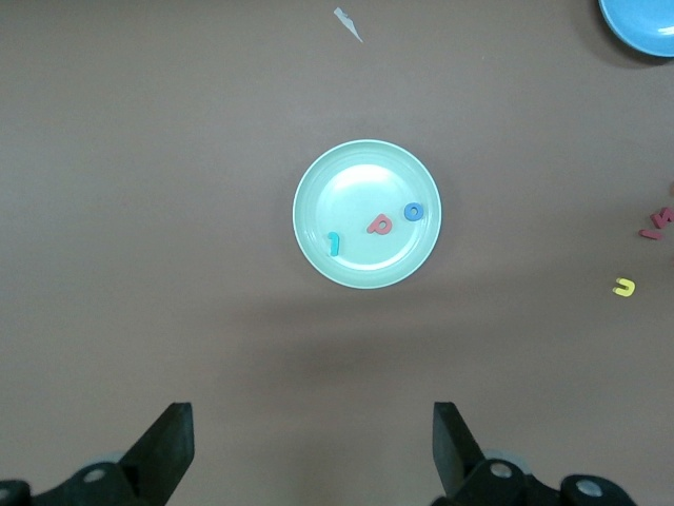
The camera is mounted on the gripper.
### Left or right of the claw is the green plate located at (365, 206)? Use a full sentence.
To line up with the green plate, the gripper must shift right.

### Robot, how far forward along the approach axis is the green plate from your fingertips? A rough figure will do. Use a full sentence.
Along where the gripper points, the separation between its tips and the green plate is 16 in.

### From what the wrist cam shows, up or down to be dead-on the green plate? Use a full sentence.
For the jaws to point directly at the green plate, the camera frame direction is up.

